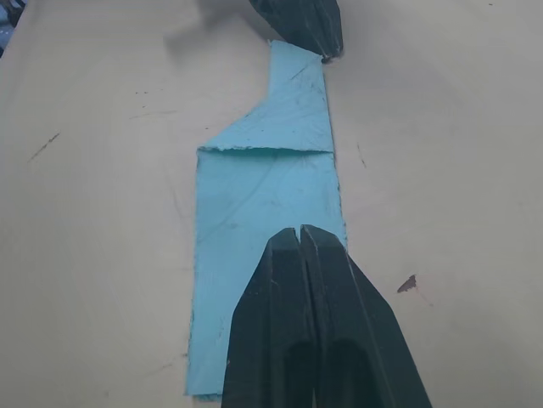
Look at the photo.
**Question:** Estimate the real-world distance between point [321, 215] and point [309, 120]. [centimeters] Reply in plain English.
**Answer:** Between point [321, 215] and point [309, 120], the distance is 4.3 centimeters.

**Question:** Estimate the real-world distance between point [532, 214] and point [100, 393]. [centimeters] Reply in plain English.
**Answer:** Between point [532, 214] and point [100, 393], the distance is 14.7 centimeters.

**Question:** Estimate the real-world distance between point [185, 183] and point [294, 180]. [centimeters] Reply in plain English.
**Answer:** Between point [185, 183] and point [294, 180], the distance is 4.0 centimeters.

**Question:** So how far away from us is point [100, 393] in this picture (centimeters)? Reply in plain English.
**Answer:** Measured from the camera, point [100, 393] is 9.1 centimeters away.

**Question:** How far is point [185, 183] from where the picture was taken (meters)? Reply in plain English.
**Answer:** Measured from the camera, point [185, 183] is 0.122 meters away.

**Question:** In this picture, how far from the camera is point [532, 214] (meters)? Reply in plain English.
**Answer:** Point [532, 214] has a depth from the camera of 0.113 meters.

